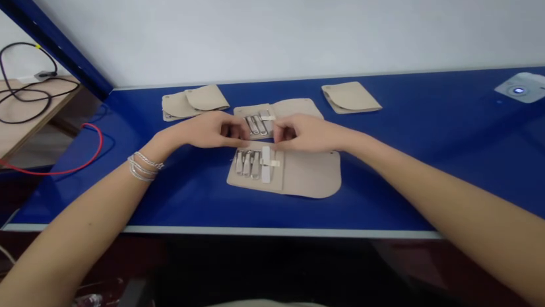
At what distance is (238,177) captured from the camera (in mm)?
318

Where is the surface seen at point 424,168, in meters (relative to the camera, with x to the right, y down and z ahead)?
(0.161, 0.018, 0.273)

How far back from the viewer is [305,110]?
15.91 inches

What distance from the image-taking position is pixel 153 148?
262mm

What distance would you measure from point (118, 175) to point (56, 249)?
10.7 centimetres

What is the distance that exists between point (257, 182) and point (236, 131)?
0.116 metres

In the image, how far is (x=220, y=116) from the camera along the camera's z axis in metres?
0.302

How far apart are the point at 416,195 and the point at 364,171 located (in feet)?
0.233

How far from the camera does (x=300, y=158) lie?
0.343 meters

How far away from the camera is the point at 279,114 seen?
392 millimetres

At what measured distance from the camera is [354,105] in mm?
408

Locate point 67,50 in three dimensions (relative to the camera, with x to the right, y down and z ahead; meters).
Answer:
(-0.394, -0.261, 0.299)

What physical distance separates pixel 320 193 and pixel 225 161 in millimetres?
149

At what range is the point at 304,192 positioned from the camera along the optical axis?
0.317 metres

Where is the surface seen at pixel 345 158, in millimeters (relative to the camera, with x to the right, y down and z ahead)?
(105, 7, 348)

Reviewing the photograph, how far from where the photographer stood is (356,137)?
28.5 cm
